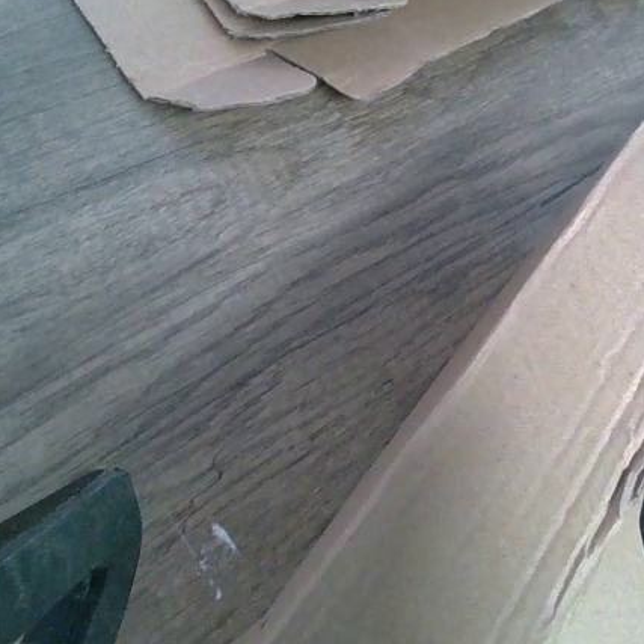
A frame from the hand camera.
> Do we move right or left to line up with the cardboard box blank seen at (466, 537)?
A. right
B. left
A
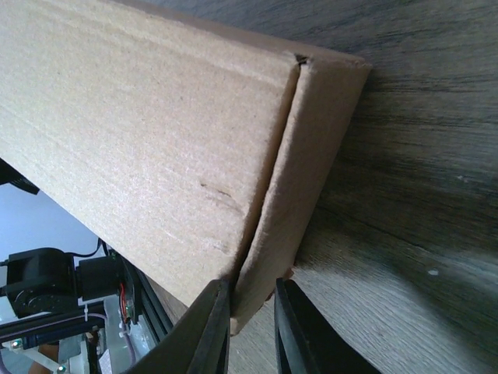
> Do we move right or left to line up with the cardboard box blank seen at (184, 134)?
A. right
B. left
B
